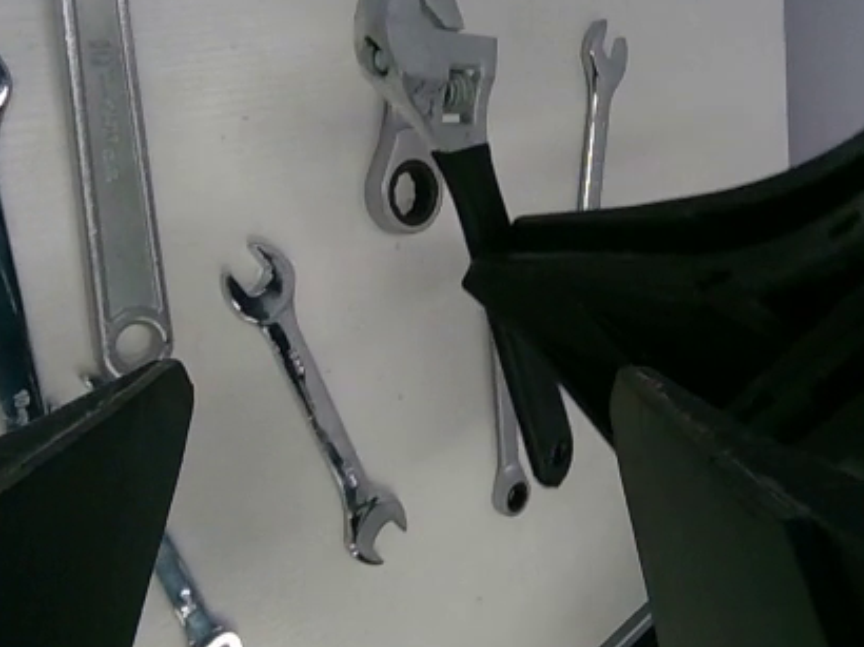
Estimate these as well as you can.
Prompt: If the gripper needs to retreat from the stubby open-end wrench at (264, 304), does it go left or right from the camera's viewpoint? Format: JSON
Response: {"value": "right"}

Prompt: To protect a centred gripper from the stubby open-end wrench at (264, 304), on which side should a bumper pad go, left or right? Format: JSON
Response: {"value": "left"}

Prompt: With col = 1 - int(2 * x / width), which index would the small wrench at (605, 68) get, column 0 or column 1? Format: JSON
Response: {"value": "column 0"}

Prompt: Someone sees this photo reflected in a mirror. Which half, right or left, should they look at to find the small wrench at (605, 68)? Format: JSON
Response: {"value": "left"}

